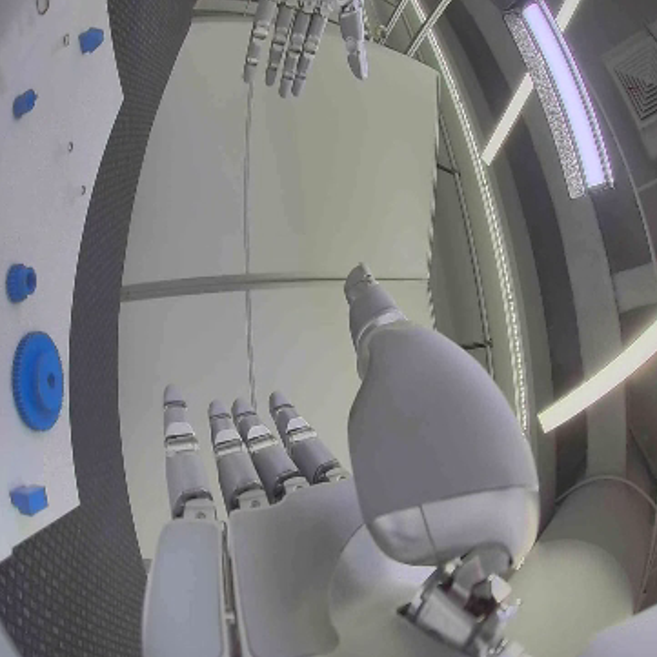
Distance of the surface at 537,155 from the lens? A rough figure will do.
About 136 cm
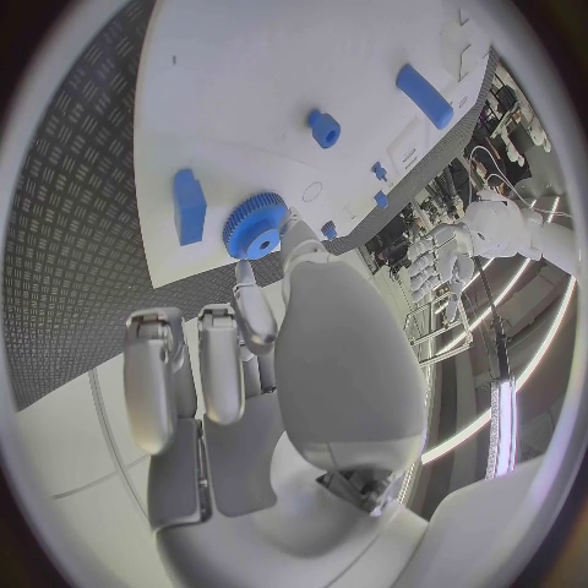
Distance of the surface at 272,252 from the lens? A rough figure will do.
About 22 cm
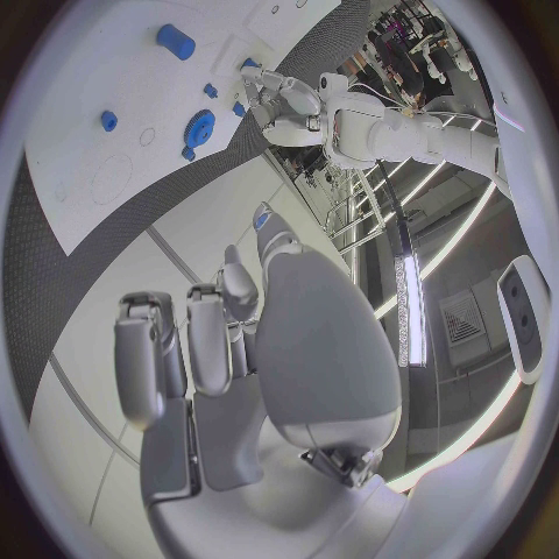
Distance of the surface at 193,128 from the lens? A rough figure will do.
About 18 cm
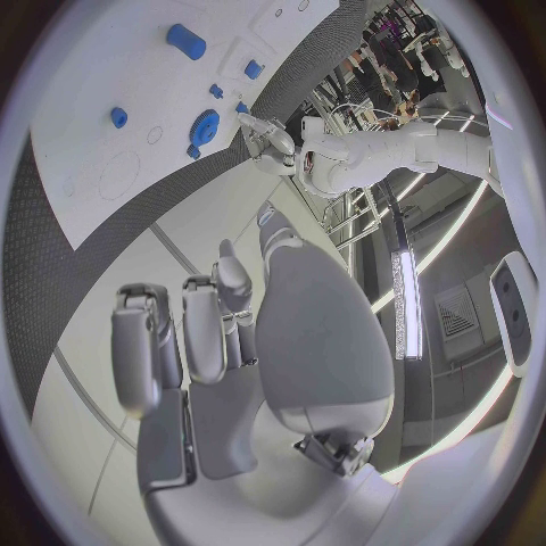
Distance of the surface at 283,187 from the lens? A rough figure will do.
About 131 cm
